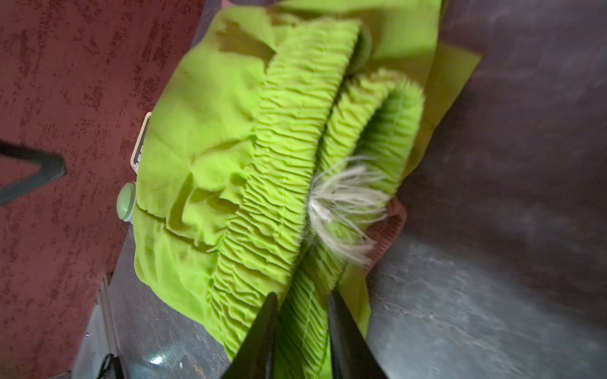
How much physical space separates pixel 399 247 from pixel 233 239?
11.1cm

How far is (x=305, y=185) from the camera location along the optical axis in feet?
0.336

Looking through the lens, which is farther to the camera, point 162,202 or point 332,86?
point 162,202

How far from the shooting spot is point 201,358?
0.258 metres

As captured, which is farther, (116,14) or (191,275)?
(116,14)

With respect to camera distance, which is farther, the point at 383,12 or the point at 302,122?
the point at 383,12

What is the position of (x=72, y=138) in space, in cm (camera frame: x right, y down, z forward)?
(-43.9, -8.2, 40.9)

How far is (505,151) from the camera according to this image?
0.406 feet

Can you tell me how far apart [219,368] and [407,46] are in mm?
328

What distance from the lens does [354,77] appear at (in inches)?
4.03

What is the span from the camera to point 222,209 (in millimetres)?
133

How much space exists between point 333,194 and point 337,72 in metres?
0.053

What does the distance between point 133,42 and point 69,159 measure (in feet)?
0.820

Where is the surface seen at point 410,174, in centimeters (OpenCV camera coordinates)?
(7.9, -0.6, 15.2)

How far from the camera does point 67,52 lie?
368mm

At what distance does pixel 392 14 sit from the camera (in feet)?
0.422

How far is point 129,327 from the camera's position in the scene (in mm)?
397
